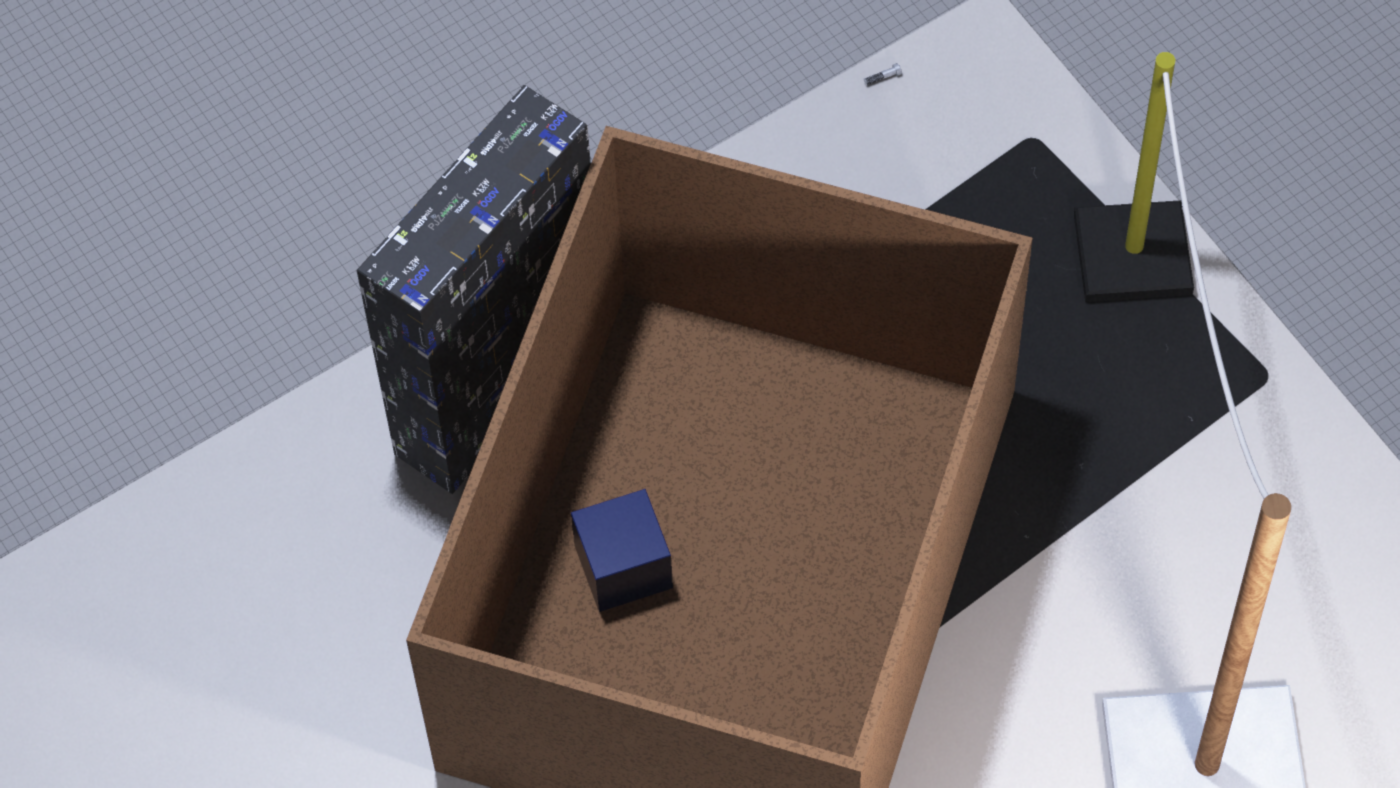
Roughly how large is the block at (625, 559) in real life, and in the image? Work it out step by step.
Actual size ~ 7.2 cm
Opposite edges: (606, 501), (638, 598)
Size in the image = sqrt((638 - 606)**2 + (598 - 501)**2) = 102 px
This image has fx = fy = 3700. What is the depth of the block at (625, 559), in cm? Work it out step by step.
Depth = focal length * actual size / size in the image = 3700 * 7.2 / 102 = 261.2 cm
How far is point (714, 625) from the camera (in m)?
2.580
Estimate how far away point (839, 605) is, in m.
2.585
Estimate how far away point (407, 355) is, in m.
2.476
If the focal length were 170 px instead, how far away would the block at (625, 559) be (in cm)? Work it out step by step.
Depth = focal length * actual size / size in the image = 170 * 7.2 / 102 = 12.0 cm
